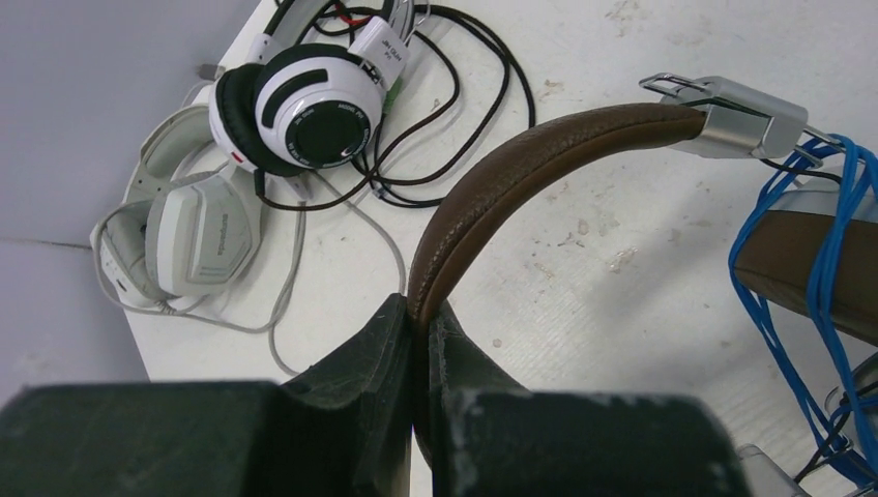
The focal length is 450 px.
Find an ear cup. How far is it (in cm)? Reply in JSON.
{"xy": [123, 240], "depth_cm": 41.8}
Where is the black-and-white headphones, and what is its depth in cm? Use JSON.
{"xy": [297, 106], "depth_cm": 31.7}
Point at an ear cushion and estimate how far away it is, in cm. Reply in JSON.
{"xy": [236, 93], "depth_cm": 34.8}
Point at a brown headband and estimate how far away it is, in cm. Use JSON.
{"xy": [583, 137], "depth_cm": 11.2}
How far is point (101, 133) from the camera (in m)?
0.52
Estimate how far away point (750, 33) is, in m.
0.27
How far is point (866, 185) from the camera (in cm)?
12.1
